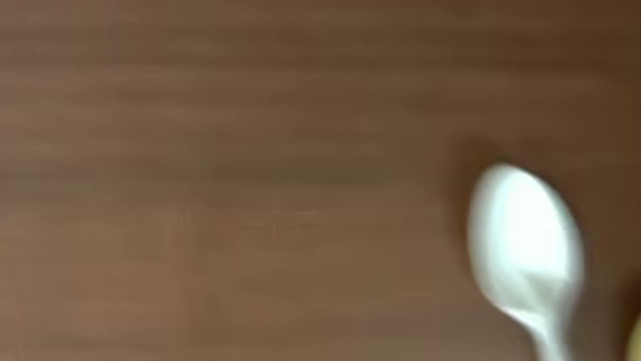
the camera and the spot at (259, 58) less than 50 cm apart? Yes or no?
=> yes
the camera and the spot at (309, 226) less than 20 cm apart? Yes or no?
=> no
the camera and the spot at (10, 331) less than 11 cm apart? Yes or no?
=> no
the camera and the spot at (502, 198) less than 70 cm apart? Yes or no?
=> yes
the camera and the spot at (623, 274) less than 10 cm apart? Yes or no?
=> no
